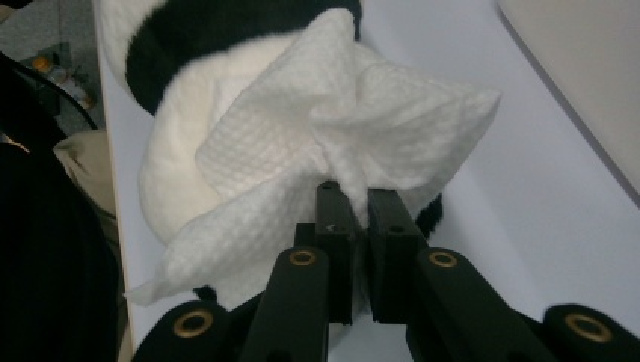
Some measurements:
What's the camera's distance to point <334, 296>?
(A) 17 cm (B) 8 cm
B
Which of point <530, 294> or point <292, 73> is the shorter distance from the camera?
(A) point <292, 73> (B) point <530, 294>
A
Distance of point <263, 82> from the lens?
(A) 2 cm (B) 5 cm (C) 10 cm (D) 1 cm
C
